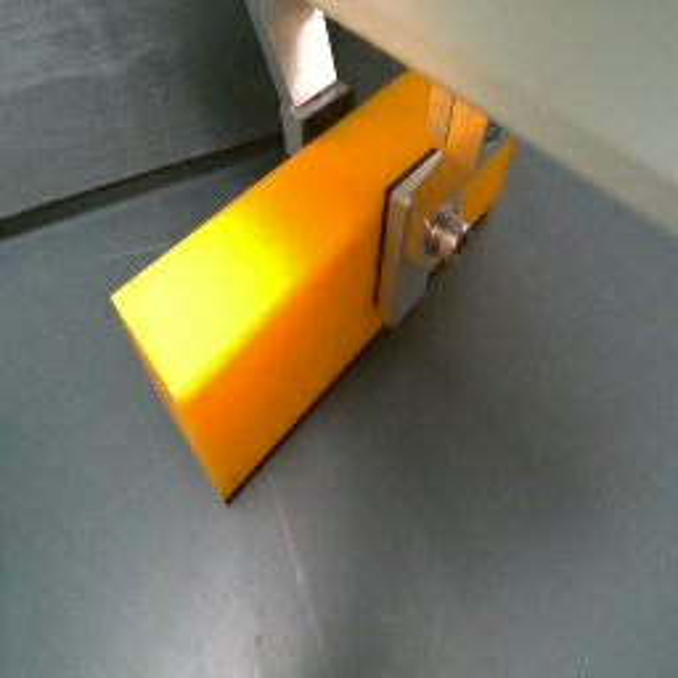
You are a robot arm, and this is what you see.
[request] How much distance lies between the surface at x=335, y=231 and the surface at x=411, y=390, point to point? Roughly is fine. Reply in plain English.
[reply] The distance from the surface at x=335, y=231 to the surface at x=411, y=390 is 6 centimetres.
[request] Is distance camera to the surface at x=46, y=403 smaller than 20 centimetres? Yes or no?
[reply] yes
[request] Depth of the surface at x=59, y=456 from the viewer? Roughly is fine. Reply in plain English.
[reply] The surface at x=59, y=456 is at a depth of 14 centimetres.
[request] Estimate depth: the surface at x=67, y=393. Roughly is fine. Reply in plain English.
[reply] As far as I can tell, the surface at x=67, y=393 is 15 centimetres from the camera.
